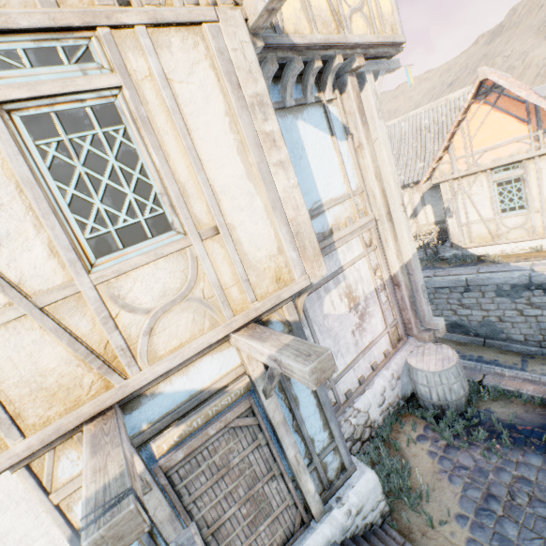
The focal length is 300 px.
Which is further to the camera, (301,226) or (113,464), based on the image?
(301,226)

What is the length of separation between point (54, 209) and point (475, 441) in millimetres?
6906

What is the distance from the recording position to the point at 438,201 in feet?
47.2

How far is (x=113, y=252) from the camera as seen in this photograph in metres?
2.58

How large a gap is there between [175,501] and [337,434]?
7.39 ft

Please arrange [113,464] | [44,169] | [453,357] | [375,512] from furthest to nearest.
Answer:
[453,357]
[375,512]
[44,169]
[113,464]

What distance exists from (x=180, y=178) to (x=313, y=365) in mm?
2077

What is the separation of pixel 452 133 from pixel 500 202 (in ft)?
10.3

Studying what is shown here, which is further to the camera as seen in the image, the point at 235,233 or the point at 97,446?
the point at 235,233

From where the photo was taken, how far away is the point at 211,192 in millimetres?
2985

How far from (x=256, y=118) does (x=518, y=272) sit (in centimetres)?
1062

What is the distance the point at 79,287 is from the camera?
2429 millimetres

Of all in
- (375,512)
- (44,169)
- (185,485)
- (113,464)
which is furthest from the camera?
(375,512)

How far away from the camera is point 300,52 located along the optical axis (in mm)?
4556

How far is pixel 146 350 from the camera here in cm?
273

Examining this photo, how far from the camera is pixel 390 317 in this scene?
6.69 m

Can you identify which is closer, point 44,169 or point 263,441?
point 44,169

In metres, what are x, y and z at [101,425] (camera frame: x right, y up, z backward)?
(-1.36, -1.21, -2.36)

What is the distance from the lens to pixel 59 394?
7.85 ft

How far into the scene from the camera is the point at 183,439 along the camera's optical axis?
307 cm

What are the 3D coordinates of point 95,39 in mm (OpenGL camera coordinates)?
(-1457, 1906, -2481)

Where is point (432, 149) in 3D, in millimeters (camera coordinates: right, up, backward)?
(7465, 5790, -14202)

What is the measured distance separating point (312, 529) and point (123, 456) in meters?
3.31
